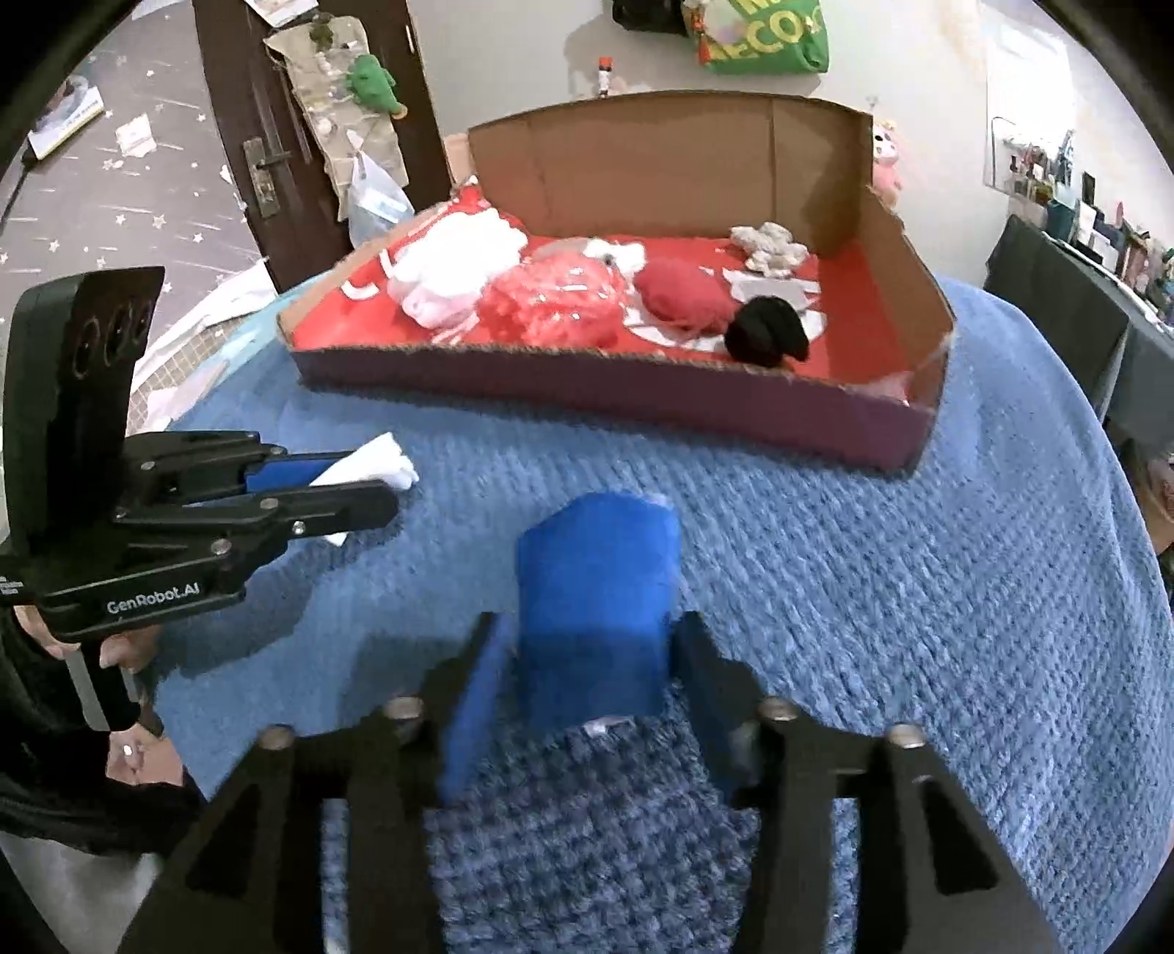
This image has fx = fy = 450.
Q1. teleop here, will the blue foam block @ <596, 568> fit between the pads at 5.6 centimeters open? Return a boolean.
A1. True

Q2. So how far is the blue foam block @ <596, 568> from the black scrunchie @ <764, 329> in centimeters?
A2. Around 12.8 centimeters.

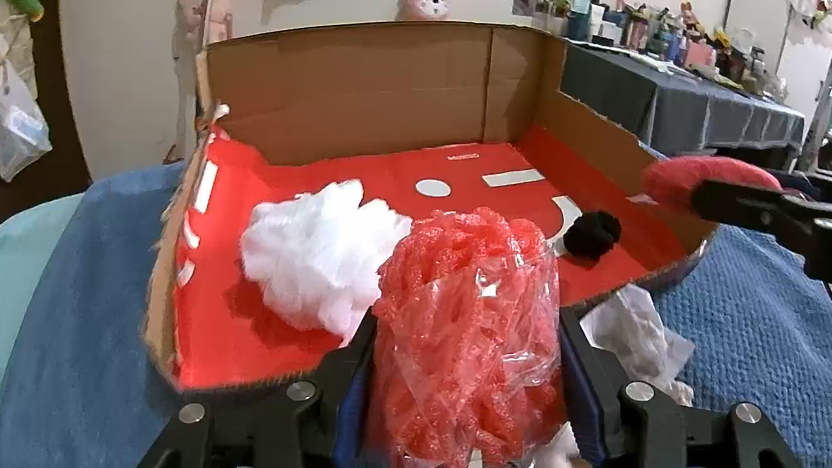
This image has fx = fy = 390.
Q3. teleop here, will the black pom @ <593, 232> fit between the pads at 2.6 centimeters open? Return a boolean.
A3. False

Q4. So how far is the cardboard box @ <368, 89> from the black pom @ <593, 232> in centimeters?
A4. Around 24.3 centimeters.

